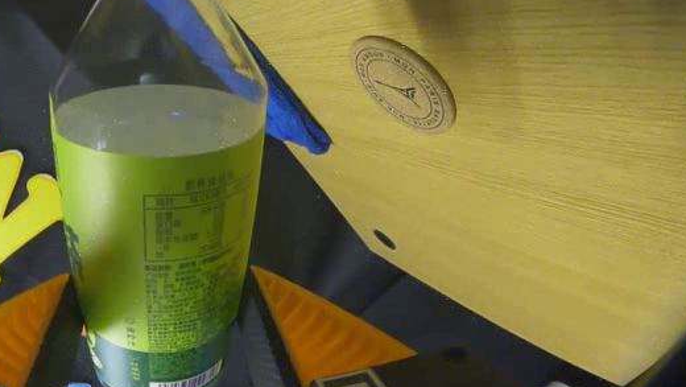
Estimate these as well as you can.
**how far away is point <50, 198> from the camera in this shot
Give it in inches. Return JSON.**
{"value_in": 19.5}

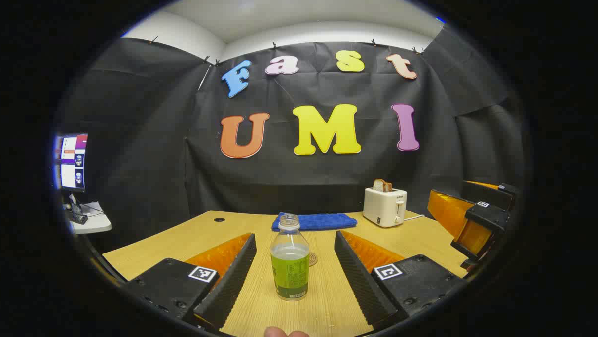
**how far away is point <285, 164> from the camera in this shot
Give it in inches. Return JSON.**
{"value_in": 28.4}

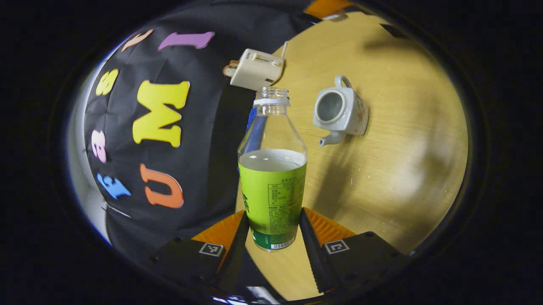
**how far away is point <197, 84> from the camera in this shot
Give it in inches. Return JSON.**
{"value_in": 17.5}

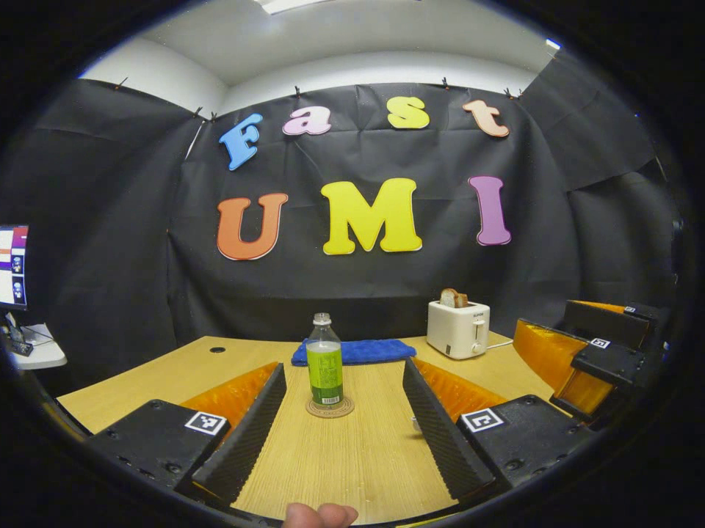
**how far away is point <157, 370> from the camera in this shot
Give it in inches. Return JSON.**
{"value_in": 14.2}

